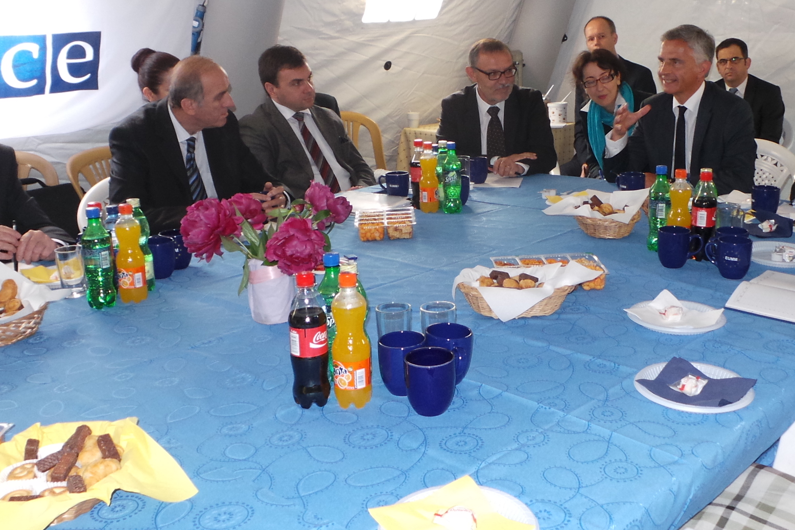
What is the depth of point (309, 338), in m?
1.545
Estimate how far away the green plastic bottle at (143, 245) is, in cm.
232.4
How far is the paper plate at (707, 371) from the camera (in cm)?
168.8
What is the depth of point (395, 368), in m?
1.604
